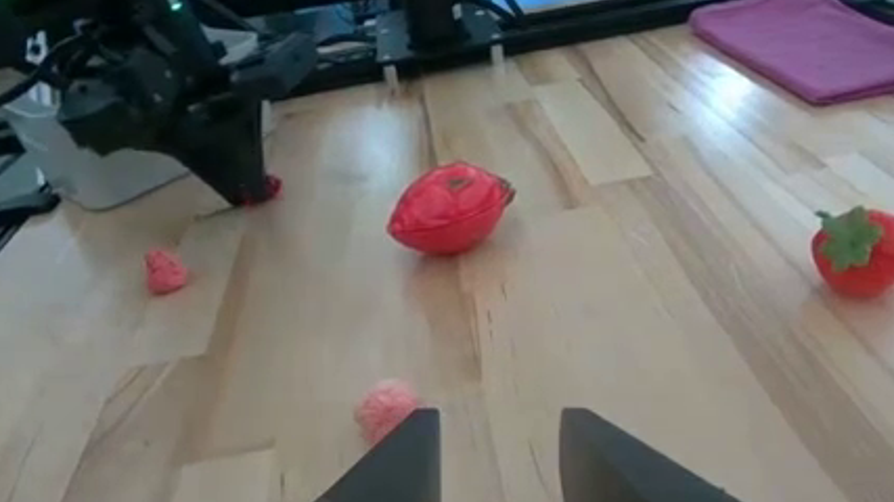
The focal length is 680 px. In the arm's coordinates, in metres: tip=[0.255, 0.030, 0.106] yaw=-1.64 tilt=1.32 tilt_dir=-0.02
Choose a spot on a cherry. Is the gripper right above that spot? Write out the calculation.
Cherry: at (273, 187)
Going straight down, the gripper lands: below the image
Error right in the image: about -0.164 m
Error up in the image: about 0.393 m
Image right, in the arm's axes = (cos(yaw), sin(yaw)) = (cos(-1.64), sin(-1.64)) = (-0.069, -0.998)
Image up, in the arm's axes = (-sin(yaw), cos(yaw)) = (0.998, -0.069)
Move = error right * image right + error up * image up = -0.164 * (-0.069, -0.998) + 0.393 * (0.998, -0.069) = (0.404, 0.137) m
New position = tip + move = (0.255, 0.030) + (0.404, 0.137) = (0.659, 0.167) m
Length of the move = sqrt(0.404^2 + 0.137^2) = 0.427 m
Lined up (within 0.02 m)? 0.427 >= 0.02, so no
